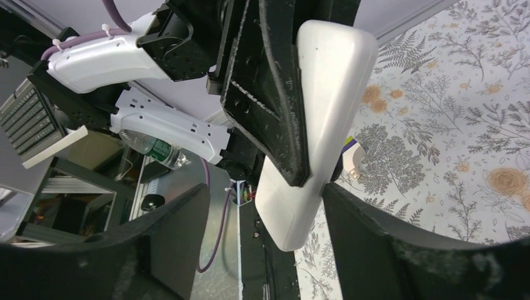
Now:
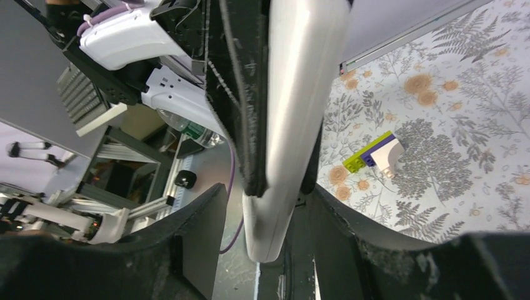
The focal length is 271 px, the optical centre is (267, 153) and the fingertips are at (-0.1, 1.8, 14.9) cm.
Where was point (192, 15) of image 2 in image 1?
[184, 45]
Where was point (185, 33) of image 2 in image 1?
[174, 59]
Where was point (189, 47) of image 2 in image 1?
[175, 71]
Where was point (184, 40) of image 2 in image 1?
[171, 66]
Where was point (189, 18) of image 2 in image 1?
[181, 47]
